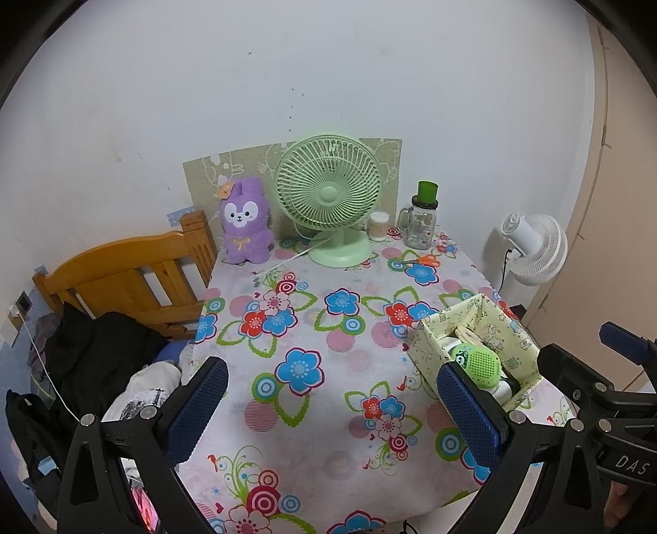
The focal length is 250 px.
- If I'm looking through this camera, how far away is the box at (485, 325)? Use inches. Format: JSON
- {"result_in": 15.9}
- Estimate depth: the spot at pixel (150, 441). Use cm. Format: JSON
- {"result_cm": 5.0}
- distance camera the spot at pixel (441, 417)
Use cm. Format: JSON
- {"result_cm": 34.4}
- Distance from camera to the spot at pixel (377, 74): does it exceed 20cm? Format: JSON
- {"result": true}
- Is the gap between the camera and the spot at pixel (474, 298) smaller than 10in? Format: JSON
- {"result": false}
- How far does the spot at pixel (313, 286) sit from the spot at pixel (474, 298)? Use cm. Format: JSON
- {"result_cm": 35.2}
